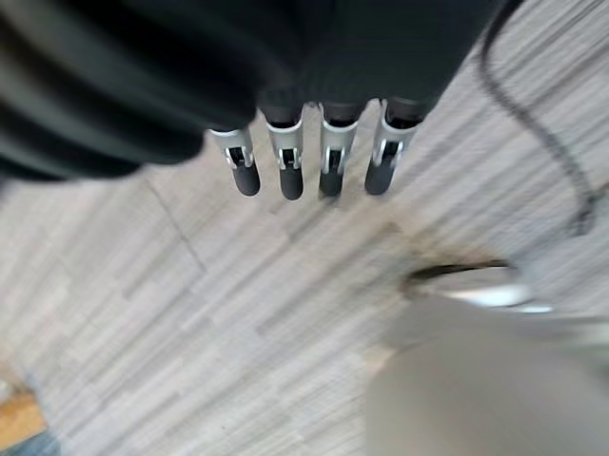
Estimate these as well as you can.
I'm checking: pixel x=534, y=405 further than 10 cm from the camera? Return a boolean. True
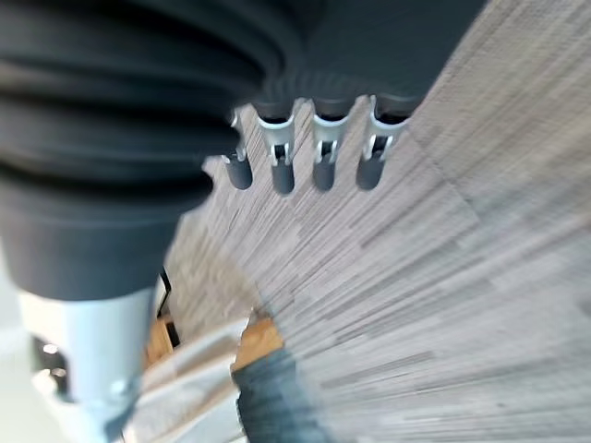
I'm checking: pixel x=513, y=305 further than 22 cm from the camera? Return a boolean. True
